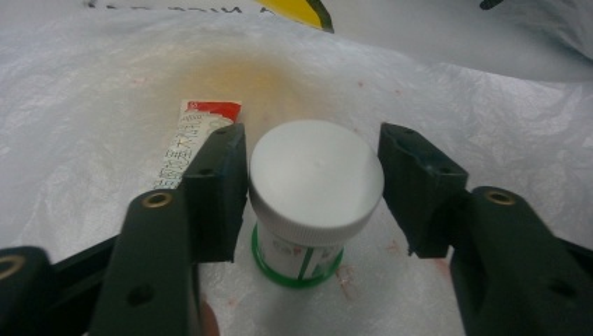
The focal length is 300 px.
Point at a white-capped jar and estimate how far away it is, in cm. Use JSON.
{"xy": [315, 185], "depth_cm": 7.8}
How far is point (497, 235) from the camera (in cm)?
5.9
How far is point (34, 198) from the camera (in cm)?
12.5
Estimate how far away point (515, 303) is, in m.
0.048
